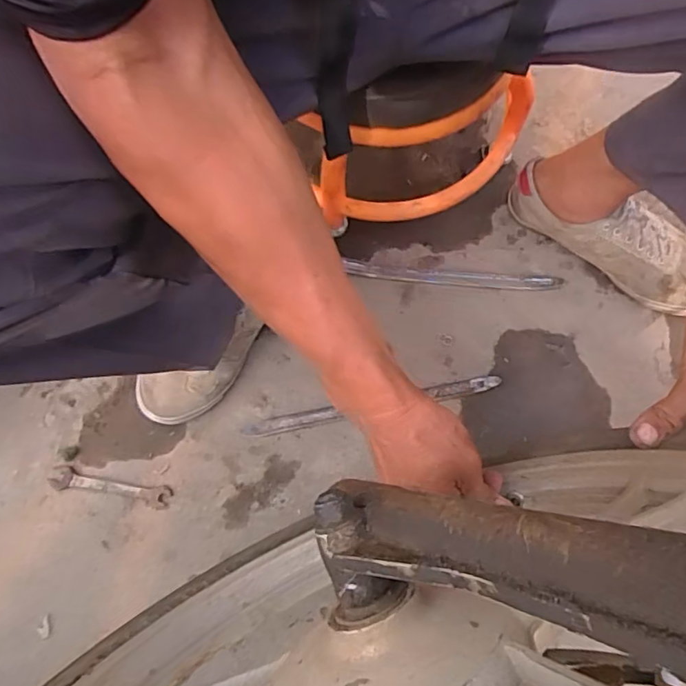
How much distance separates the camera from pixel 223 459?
0.628 m

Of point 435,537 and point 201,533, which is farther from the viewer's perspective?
point 201,533

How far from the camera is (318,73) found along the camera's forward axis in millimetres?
401

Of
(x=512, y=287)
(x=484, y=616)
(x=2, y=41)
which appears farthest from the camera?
(x=512, y=287)

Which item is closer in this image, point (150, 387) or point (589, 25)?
point (589, 25)

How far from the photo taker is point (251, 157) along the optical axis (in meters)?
0.321

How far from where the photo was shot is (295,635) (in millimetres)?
556

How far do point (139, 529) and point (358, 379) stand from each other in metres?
0.393

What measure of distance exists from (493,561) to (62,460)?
59.0 cm

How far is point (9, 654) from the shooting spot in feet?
1.897

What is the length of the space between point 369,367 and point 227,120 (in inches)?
6.27

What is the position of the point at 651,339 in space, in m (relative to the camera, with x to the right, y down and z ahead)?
(0.376, -0.003, 0.629)

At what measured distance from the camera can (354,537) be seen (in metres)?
0.249

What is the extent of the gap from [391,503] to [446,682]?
0.078 metres

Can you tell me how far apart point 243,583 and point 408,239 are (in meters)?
0.447

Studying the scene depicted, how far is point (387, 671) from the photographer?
8.80 inches

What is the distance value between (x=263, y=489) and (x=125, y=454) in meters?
0.160

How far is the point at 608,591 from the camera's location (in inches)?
5.11

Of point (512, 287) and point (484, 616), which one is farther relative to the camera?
point (512, 287)

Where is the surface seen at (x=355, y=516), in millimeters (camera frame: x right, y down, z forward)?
(7, 82, 254)

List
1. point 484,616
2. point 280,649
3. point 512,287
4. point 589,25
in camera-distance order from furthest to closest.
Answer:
1. point 512,287
2. point 280,649
3. point 589,25
4. point 484,616

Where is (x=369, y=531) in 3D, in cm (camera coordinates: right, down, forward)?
(1.3, 8.9, 25.1)

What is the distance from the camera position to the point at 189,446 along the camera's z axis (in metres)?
0.637
